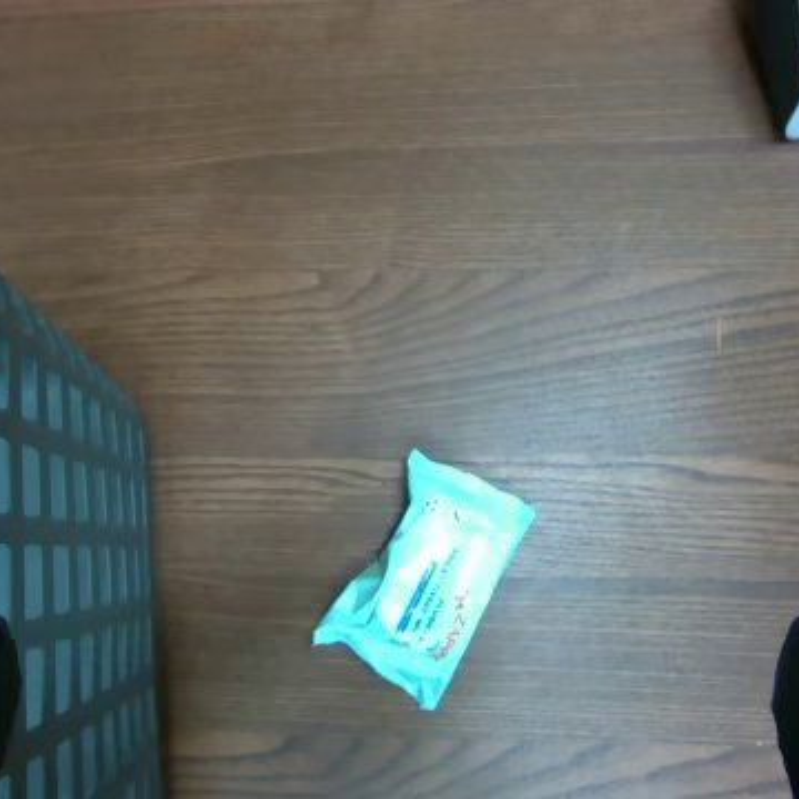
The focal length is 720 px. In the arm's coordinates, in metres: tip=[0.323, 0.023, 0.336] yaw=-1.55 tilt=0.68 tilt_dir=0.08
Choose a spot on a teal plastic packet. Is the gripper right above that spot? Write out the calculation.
Teal plastic packet: pixel (405, 613)
Going straight down, the gripper lands at: (407, 587)
Error right in the image ~ -0.001 m
Error up in the image ~ -0.014 m
Image right, in the arm's axes = (cos(yaw), sin(yaw)) = (cos(-1.55), sin(-1.55)) = (0.021, -1.000)
Image up, in the arm's axes = (-sin(yaw), cos(yaw)) = (1.000, 0.021)
Move = error right * image right + error up * image up = -0.001 * (0.021, -1.000) + (-0.014) * (1.000, 0.021) = (-0.014, 0.001) m
Goal = tip + move = (0.323, 0.023) + (-0.014, 0.001) = (0.309, 0.024) m
Length of the move = sqrt((-0.014)**2 + 0.001**2) = 0.014 m
Lined up (within 0.02 m)? 0.014 < 0.02, so yes
